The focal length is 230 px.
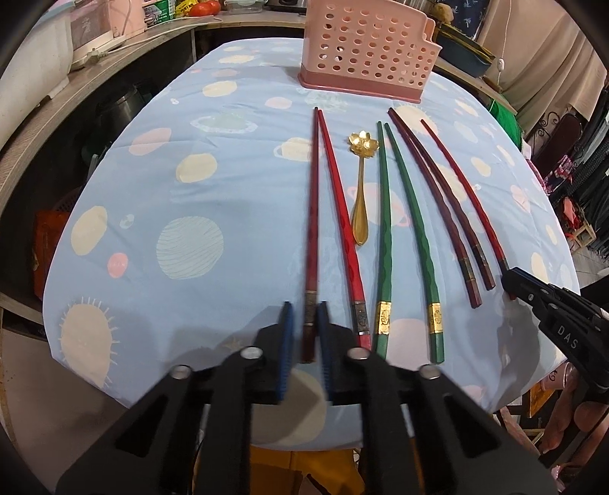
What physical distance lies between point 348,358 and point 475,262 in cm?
15.3

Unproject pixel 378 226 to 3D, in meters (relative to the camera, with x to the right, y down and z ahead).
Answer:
(0.052, -0.015, 0.161)

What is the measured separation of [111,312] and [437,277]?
0.738ft

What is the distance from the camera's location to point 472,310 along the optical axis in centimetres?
13.8

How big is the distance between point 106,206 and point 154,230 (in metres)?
0.067

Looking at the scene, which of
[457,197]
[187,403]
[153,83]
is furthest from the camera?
[153,83]

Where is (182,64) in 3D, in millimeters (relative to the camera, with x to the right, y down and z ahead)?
(-371, -551, 468)

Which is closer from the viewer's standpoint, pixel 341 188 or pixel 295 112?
pixel 341 188

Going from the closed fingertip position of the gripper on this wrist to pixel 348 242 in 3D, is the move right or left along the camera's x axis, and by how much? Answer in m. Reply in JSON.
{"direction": "right", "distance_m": 0.028}

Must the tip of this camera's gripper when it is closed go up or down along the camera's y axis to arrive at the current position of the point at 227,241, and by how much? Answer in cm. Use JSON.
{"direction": "up", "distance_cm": 3.9}

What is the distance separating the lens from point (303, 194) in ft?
0.544

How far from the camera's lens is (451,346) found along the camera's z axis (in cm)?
12.5

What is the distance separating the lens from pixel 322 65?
8.88 inches

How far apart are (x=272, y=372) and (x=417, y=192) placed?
180 millimetres

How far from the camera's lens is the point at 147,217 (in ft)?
0.468

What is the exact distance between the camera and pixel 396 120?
9.20 inches

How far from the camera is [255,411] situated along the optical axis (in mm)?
100

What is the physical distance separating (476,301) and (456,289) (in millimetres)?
21

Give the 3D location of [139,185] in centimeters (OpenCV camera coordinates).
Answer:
(-13.8, -5.1, 15.4)

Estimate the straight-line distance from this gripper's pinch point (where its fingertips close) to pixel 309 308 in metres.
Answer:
0.003

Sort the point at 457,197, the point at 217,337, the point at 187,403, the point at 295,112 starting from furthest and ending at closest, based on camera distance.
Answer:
the point at 295,112 → the point at 457,197 → the point at 217,337 → the point at 187,403

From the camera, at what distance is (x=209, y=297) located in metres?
0.125

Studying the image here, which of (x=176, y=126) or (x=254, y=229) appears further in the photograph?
(x=176, y=126)

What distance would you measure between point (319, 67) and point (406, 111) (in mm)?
126

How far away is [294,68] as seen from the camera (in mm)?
284

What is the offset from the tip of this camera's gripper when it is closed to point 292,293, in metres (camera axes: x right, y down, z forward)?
(-0.007, -0.008, 0.002)

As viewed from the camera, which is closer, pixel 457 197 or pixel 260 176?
pixel 260 176
